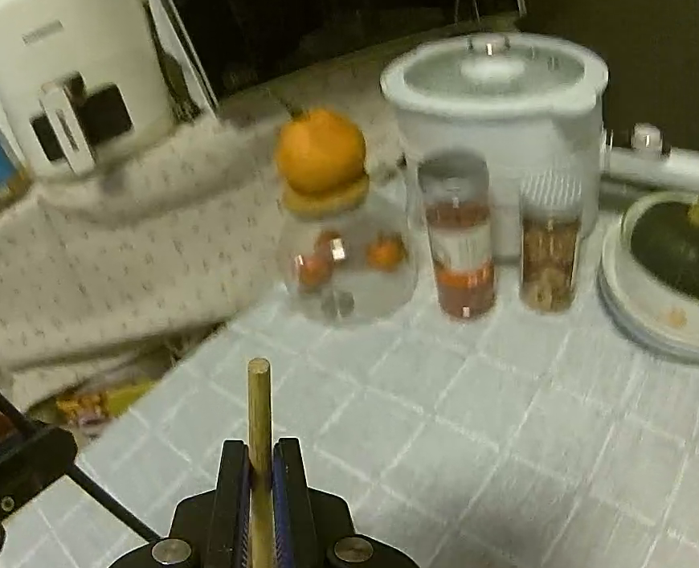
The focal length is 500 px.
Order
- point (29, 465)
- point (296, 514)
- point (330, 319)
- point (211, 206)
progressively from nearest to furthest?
point (296, 514), point (29, 465), point (330, 319), point (211, 206)

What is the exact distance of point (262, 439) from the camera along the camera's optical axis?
4.49 inches

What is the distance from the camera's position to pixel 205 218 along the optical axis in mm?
671

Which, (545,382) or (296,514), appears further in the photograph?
(545,382)

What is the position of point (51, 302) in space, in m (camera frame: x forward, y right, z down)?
(0.637, -0.435, 0.021)

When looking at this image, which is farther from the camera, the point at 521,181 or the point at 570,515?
the point at 521,181

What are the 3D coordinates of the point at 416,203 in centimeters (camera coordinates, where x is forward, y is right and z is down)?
(54.4, 7.6, -8.9)

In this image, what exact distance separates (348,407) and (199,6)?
1.478 feet

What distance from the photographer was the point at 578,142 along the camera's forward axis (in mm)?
404

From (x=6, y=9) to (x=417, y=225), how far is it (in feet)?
1.865

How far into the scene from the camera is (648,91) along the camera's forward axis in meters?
0.632

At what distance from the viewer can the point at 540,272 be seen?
422 mm

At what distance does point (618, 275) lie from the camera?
393mm

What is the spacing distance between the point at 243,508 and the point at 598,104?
0.461m

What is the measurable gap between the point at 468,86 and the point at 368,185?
0.143 m

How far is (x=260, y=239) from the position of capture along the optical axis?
0.701 m

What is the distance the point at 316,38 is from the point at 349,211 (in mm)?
252

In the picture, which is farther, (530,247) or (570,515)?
(530,247)

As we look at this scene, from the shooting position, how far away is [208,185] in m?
0.638

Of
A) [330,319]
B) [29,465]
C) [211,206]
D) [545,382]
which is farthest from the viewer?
[211,206]

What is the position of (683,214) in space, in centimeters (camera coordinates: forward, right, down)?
(34.1, 28.0, -6.3)

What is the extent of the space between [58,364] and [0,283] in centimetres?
16.4

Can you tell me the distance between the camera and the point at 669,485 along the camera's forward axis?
29.0 cm
